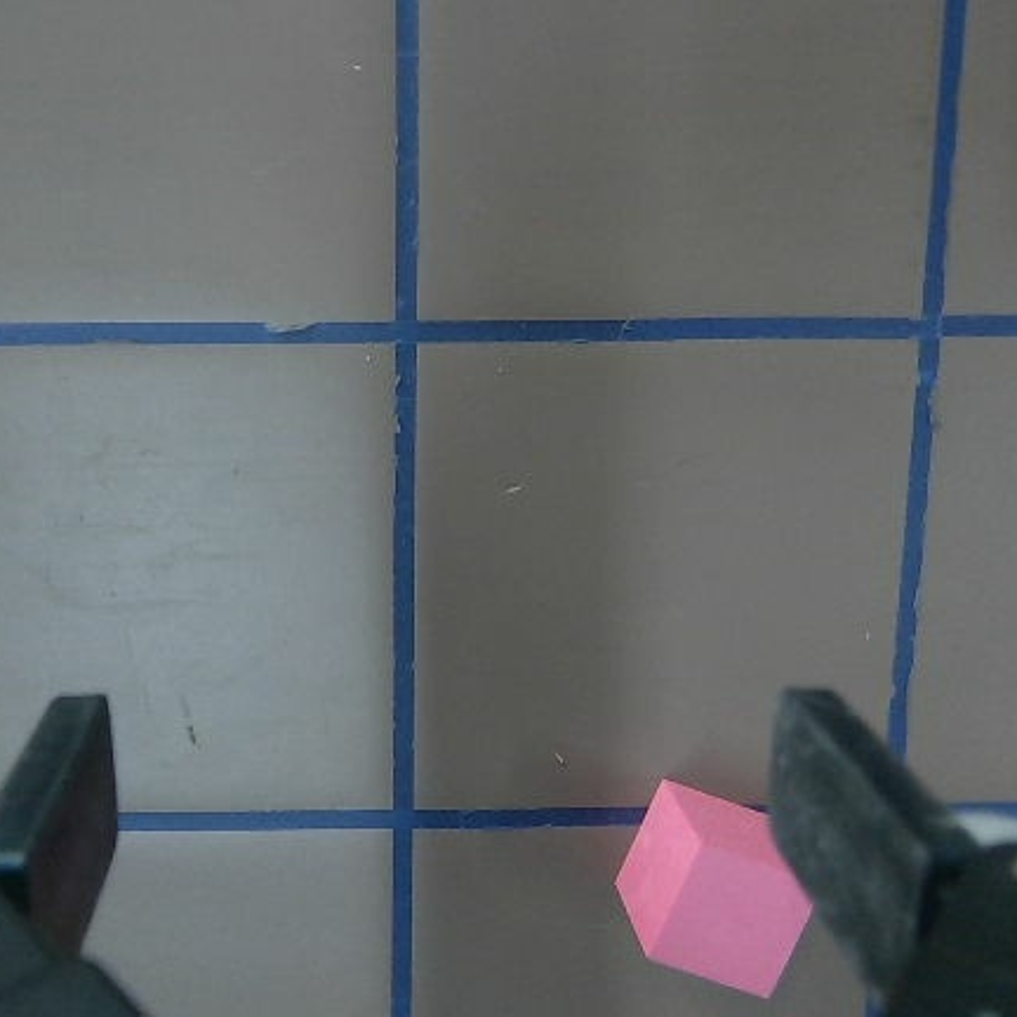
gripper opening for the pink cube at 716,905 - 79 millimetres
